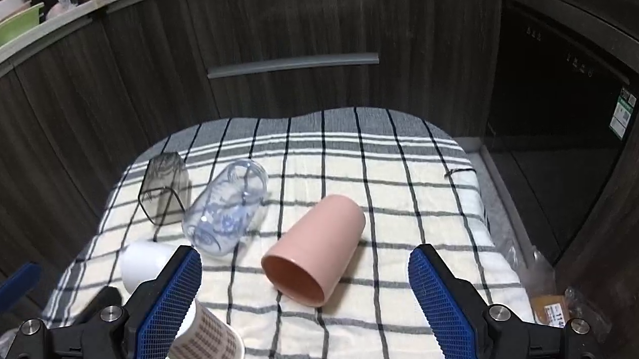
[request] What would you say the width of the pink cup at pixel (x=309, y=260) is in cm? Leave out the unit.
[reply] 6.7
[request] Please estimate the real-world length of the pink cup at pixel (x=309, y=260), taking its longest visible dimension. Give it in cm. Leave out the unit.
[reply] 12.1
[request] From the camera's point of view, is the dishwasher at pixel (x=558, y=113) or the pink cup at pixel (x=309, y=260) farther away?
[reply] dishwasher
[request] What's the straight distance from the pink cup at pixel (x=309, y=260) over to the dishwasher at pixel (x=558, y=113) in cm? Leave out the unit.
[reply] 68.5
